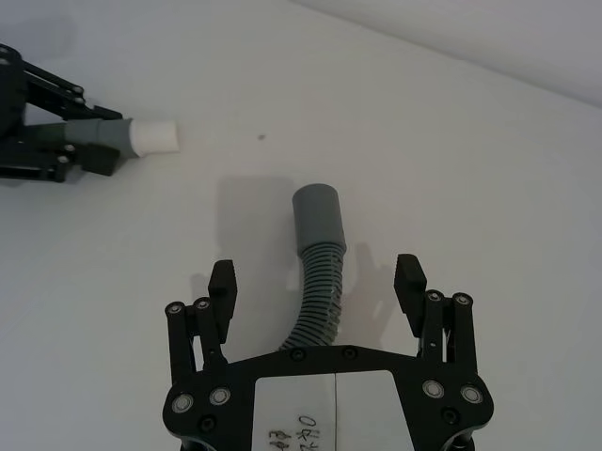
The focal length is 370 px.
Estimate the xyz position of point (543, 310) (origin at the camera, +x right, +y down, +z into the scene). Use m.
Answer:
(0.124, 0.044, 0.189)

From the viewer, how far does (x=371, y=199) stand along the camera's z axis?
0.226 meters

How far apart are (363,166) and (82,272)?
0.583 feet

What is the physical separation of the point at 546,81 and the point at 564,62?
0.051 feet

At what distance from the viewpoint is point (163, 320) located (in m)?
0.195

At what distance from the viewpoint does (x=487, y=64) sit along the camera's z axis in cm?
28.9

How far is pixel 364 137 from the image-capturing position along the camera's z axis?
0.248m

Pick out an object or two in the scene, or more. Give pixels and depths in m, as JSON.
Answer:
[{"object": "table", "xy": [489, 141], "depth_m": 0.241}]

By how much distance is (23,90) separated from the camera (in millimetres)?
203

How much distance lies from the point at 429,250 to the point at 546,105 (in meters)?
0.148

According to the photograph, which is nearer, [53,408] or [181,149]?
[53,408]

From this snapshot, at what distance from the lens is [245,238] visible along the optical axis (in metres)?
0.221

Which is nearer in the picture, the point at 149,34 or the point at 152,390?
the point at 152,390

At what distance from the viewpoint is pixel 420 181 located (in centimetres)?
23.1

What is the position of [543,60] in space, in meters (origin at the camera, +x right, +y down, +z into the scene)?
(0.178, -0.122, 0.270)

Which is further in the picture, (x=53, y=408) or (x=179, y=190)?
(x=179, y=190)

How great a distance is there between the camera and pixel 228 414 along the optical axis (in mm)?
99

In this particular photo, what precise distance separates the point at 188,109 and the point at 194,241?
98mm
